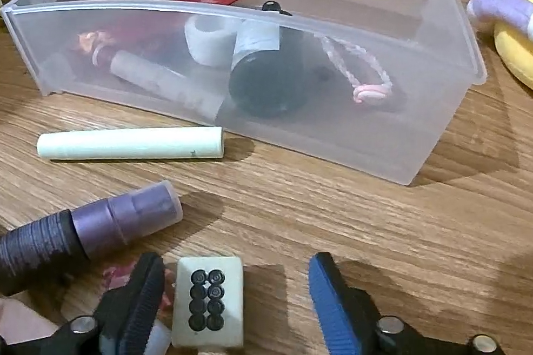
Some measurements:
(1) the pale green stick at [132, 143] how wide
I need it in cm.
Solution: about 1.7 cm
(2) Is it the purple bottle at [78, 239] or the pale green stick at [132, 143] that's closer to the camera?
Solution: the purple bottle
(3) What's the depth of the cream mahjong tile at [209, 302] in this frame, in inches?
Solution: about 4.3 in
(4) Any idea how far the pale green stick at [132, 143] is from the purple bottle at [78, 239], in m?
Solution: about 0.059 m
